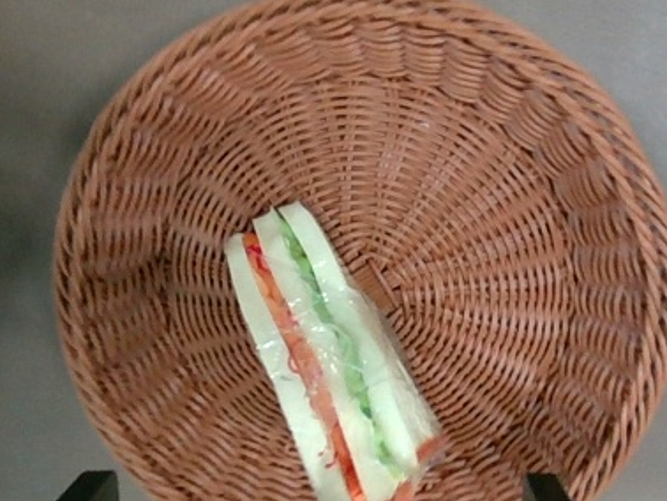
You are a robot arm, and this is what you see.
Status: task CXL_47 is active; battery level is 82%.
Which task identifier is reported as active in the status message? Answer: CXL_47
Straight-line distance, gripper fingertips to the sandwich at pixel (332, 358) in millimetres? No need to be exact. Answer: 125
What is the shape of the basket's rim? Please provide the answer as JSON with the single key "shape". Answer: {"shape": "round"}
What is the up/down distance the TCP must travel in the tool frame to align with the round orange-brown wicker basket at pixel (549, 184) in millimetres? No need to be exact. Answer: 61 up
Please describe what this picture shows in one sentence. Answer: A sandwich in clear wrapping, with green and orange-red fillings between slices of white bread, lies in a round brown wicker basket on a grey surface.
